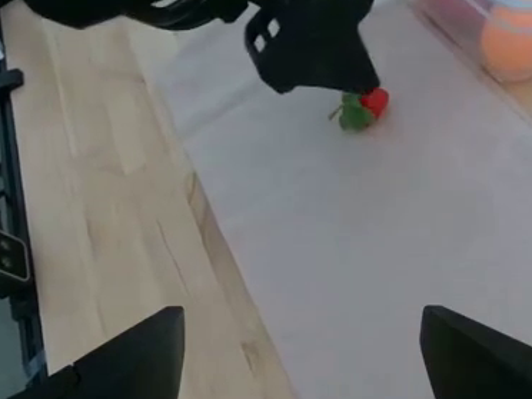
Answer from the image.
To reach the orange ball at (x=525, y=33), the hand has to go right.
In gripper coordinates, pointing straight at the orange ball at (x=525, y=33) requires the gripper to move up.
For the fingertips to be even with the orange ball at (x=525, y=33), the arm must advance 24cm.
